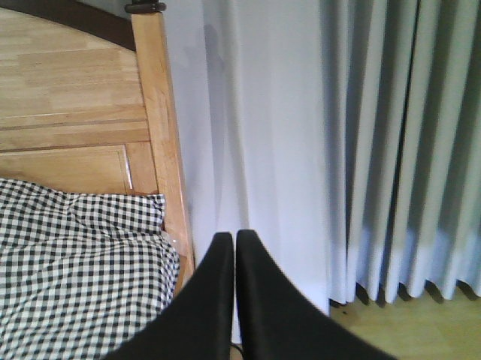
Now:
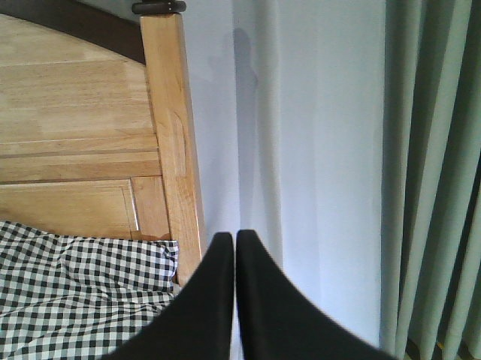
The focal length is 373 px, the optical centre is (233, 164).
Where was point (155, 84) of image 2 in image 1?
[143, 67]
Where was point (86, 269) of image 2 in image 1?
[91, 216]
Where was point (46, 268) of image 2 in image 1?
[60, 215]
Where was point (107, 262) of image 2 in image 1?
[108, 211]
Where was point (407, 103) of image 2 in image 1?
[343, 82]
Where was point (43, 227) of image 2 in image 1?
[53, 186]
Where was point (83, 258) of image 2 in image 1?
[88, 208]
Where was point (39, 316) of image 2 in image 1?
[58, 246]
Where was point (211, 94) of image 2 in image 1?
[188, 77]
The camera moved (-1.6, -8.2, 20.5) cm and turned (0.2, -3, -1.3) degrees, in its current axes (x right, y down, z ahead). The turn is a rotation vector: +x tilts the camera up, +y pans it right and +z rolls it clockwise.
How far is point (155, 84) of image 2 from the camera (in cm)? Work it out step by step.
Match in image 1: (143, 67)
Lens distortion: small
With the camera's turn undone = (143, 67) rotated by (-0.2, 3, 1.3) degrees = (166, 68)
Disparity in y = 68 - 84 = -16 px
Pixels from centre = 68 - 164 = -96 px
Depth = (focal length * move down - pixels from centre * move ahead) / disparity = (373 * (-8.2) - (-96) * 20.5) / (-16) = (-3058.6 - (-1968)) / (-16) = -1090.6 / (-16) = 68.2 cm
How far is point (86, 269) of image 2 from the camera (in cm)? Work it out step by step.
Match in image 1: (91, 216)
Lens distortion: small
With the camera's turn undone = (91, 216) rotated by (-0.2, 3, 1.3) degrees = (112, 213)
Disparity in y = 213 - 269 = -56 px
Pixels from centre = 213 - 164 = 49 px
Depth = (focal length * move down - pixels from centre * move ahead) / disparity = (373 * (-8.2) - 49 * 20.5) / (-56) = (-3058.6 - 1004.5) / (-56) = -4063.1 / (-56) = 72.6 cm
